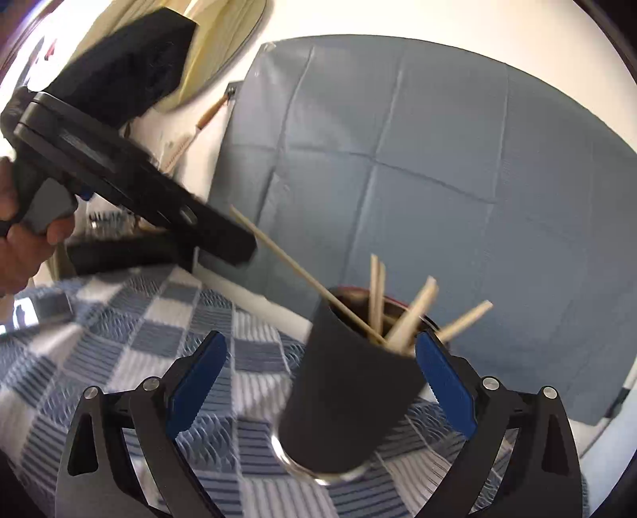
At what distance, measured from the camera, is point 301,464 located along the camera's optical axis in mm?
166

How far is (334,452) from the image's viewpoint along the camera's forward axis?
0.145m

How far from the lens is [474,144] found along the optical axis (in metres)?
0.297

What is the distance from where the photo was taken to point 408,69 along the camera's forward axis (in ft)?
1.044

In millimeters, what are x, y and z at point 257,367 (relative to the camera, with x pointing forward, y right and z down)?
(300, -80, 137)

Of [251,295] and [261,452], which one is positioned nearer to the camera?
[261,452]

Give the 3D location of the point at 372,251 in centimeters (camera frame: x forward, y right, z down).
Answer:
(39.1, 8.8, -2.1)

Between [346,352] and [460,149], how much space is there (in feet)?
1.178

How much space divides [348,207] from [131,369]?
1.295 ft

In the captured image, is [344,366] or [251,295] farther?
[251,295]

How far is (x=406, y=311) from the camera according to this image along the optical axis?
0.205m

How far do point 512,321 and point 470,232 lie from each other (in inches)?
6.56

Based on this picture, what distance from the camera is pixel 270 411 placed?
0.235 m

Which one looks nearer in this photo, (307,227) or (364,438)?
(364,438)

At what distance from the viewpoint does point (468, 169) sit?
309mm

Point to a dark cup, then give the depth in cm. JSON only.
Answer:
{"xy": [346, 395], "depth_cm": 13.2}

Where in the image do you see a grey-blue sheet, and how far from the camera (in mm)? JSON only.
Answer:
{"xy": [418, 158], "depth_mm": 341}

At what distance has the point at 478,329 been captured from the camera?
12.87 inches

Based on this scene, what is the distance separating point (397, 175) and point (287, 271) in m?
0.263
